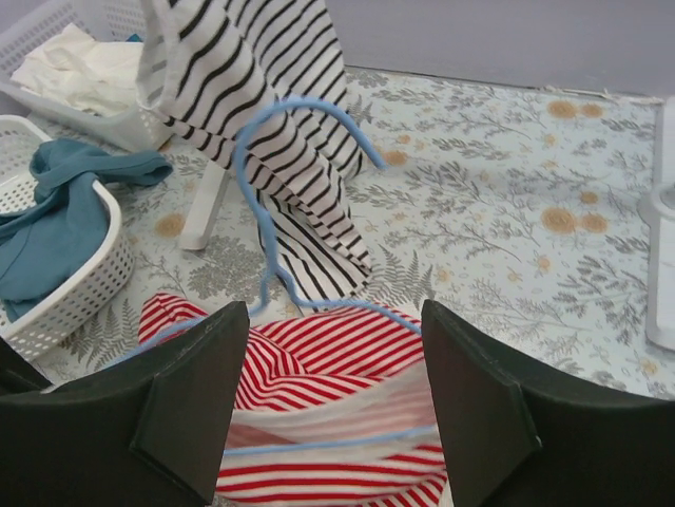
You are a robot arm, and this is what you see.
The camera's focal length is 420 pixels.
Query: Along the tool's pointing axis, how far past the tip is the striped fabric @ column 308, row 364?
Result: 99 millimeters
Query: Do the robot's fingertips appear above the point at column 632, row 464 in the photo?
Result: Yes
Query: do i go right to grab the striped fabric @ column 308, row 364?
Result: No
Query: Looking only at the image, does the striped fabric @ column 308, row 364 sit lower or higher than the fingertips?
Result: Lower
